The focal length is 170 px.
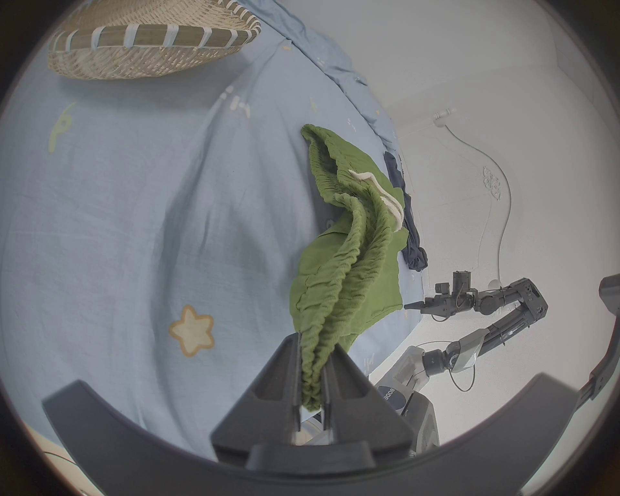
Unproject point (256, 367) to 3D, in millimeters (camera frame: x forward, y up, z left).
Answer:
(131, -111, 49)

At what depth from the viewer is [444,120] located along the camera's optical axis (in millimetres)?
854

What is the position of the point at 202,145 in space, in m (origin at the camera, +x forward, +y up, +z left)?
(0.125, 0.096, 0.100)

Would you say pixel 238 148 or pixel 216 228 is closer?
pixel 216 228

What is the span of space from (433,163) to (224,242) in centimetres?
133.3

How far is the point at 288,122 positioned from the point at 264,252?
209 mm

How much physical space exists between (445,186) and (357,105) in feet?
2.44

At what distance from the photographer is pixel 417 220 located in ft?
3.13

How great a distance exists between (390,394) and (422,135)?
154.0 centimetres

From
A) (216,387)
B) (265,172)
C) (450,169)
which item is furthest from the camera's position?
(450,169)

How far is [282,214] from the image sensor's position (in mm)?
190

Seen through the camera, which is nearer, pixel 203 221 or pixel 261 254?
pixel 203 221

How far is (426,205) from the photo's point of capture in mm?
925

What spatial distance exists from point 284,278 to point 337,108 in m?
0.50

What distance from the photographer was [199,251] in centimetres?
11.9

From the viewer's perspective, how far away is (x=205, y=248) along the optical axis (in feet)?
0.40

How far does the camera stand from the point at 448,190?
2.717 feet

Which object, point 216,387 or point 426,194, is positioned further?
point 426,194

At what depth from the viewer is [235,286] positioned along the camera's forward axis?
136mm

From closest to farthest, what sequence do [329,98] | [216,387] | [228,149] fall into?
1. [216,387]
2. [228,149]
3. [329,98]

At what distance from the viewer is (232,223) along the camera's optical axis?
0.14m

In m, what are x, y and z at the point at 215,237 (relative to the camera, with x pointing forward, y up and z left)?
(0.130, 0.009, 0.080)

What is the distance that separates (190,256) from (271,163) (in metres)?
0.14
